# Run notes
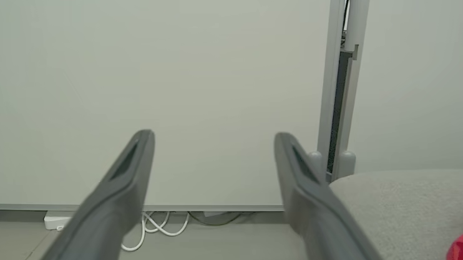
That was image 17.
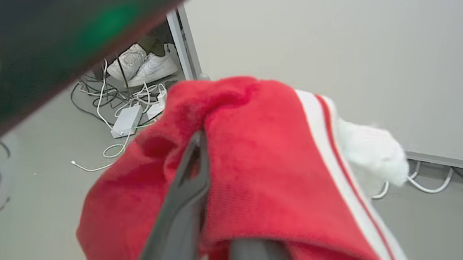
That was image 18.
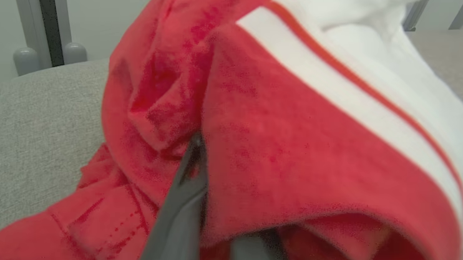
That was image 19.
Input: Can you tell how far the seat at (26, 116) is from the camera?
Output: 227mm.
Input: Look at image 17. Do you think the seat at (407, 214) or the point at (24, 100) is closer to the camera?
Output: The seat at (407, 214).
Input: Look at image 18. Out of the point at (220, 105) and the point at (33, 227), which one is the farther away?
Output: The point at (33, 227).
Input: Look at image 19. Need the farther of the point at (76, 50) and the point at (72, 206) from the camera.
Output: The point at (76, 50).
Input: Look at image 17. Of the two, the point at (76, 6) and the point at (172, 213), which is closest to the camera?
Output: The point at (76, 6).
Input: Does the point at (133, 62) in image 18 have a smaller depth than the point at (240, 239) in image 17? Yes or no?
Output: No.
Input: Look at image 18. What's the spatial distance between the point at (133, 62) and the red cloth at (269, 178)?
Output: 1603mm.
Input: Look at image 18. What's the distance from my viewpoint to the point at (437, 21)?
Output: 527mm.
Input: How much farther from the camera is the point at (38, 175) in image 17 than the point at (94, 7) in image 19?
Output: 284mm.
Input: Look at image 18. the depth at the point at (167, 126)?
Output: 96mm.
